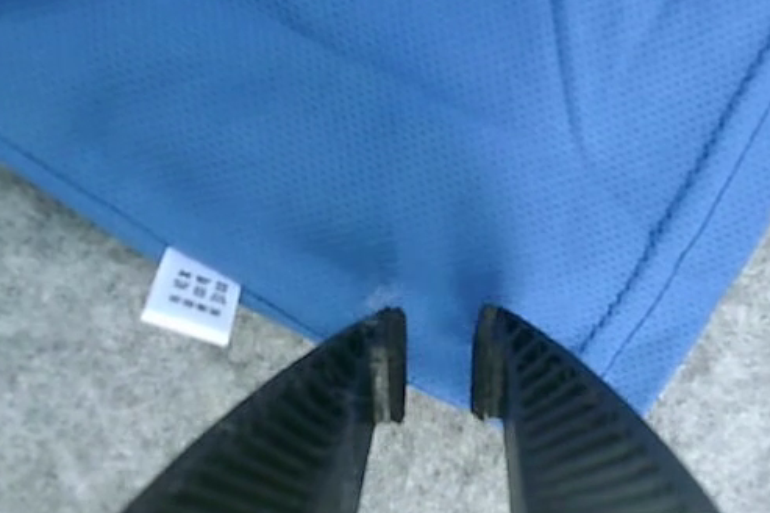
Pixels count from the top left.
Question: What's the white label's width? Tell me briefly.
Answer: Best guess: 17 millimetres.

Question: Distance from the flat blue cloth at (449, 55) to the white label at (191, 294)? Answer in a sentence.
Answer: It's about 72 millimetres.

